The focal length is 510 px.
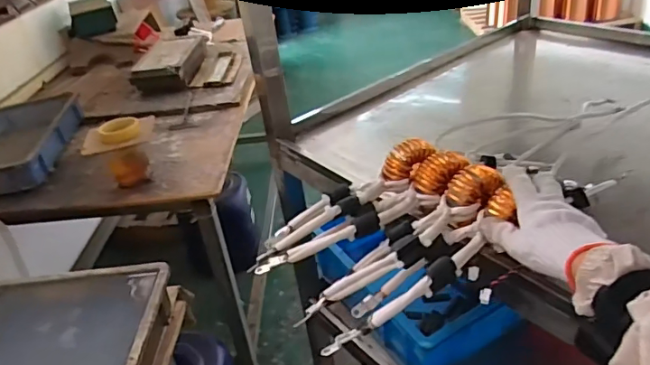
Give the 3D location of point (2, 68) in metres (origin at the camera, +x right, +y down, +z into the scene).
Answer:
(-1.041, -0.368, 1.632)

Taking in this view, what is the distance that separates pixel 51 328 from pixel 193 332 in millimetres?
591

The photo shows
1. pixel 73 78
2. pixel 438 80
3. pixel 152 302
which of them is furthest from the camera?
pixel 73 78

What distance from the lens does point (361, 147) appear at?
2.979ft

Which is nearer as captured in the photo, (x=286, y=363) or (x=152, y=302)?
(x=152, y=302)

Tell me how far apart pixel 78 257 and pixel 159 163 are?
1.032 metres

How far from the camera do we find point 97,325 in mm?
744

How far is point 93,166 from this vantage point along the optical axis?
1325 mm

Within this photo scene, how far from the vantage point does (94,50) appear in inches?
79.09

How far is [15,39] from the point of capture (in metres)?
1.743

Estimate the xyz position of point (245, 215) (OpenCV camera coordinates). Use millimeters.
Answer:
(-318, 131, 2014)

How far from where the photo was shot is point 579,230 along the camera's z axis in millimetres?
455

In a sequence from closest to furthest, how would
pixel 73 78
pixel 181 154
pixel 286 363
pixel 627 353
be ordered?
1. pixel 627 353
2. pixel 181 154
3. pixel 286 363
4. pixel 73 78

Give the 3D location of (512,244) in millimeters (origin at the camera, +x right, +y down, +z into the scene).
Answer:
(186, 61, 501)

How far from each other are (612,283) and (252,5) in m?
0.655

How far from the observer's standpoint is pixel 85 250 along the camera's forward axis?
2.085 meters

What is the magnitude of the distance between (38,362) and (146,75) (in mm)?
1152

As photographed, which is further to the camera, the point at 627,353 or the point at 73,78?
the point at 73,78

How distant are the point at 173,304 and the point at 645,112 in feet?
2.654

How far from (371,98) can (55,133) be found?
33.32 inches

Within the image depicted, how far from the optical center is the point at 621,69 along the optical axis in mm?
1050

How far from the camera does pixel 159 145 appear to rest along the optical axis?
1368 millimetres
